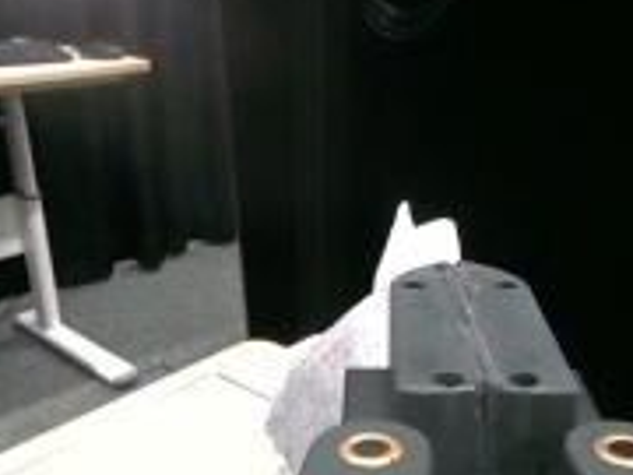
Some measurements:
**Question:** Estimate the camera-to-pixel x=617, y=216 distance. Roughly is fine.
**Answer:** 1.2 meters.

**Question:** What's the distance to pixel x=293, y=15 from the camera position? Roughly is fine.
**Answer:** 1.4 meters.

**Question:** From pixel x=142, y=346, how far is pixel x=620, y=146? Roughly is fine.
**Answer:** 1.3 meters.

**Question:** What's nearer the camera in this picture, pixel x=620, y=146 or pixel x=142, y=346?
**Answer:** Pixel x=620, y=146.

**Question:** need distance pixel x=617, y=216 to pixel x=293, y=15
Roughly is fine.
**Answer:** 0.7 meters.

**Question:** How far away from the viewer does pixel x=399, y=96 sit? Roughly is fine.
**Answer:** 1.5 meters.

